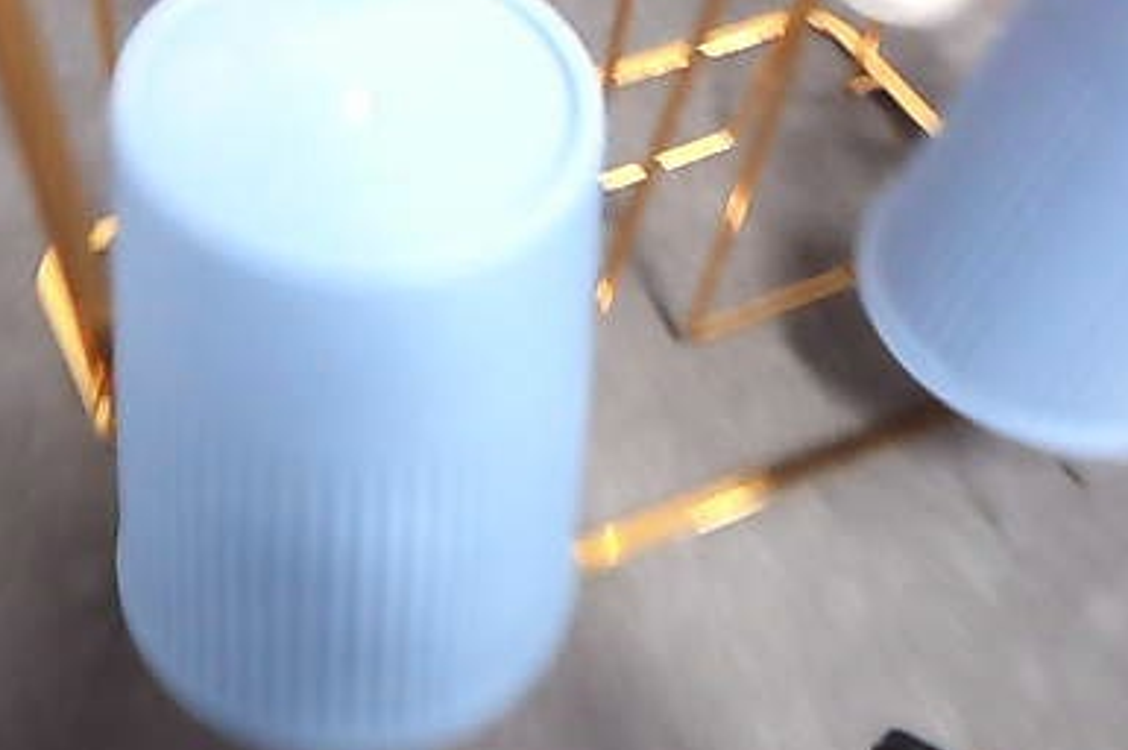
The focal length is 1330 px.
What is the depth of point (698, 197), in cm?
34.7
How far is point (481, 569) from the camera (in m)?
0.192
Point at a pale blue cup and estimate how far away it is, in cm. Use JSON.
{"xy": [361, 124], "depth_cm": 15.2}
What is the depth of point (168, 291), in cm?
15.7
